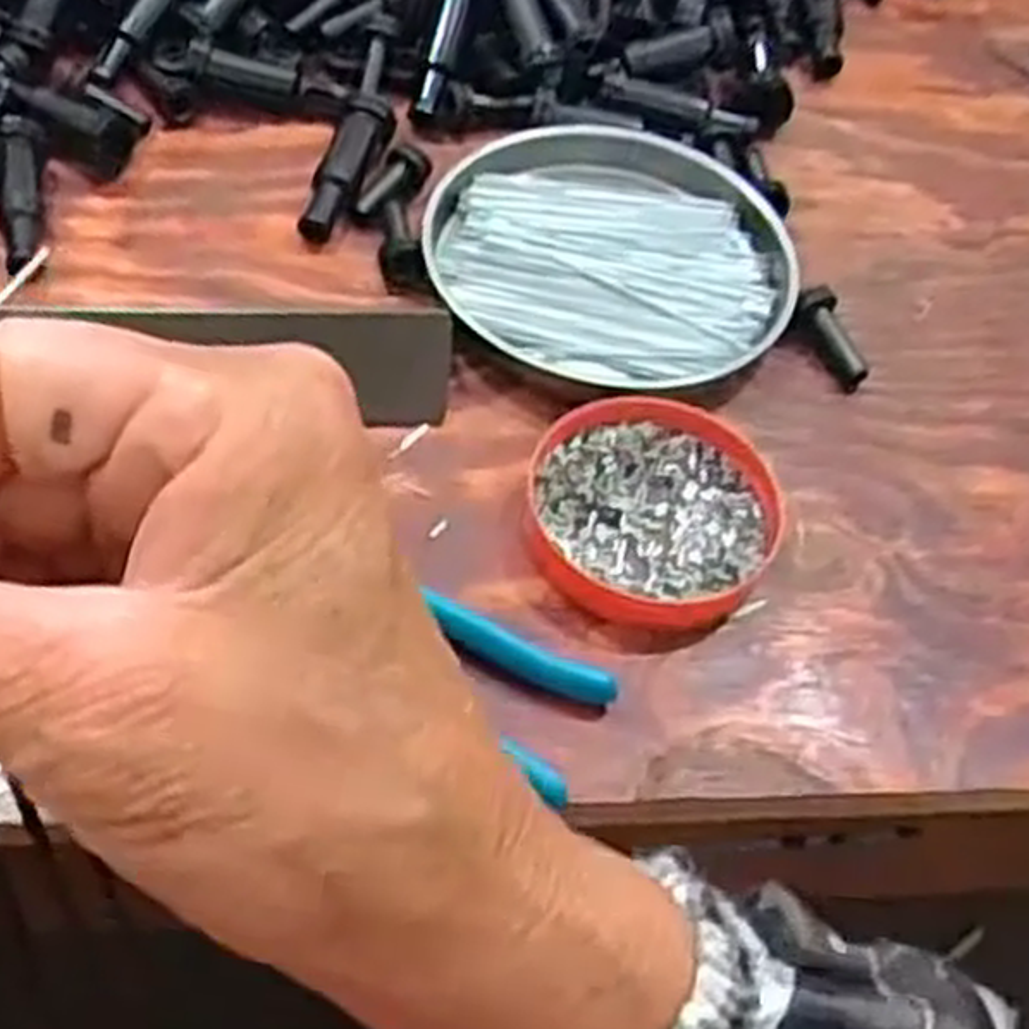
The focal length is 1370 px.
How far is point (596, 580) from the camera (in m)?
0.440
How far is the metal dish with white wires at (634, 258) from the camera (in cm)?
51.4
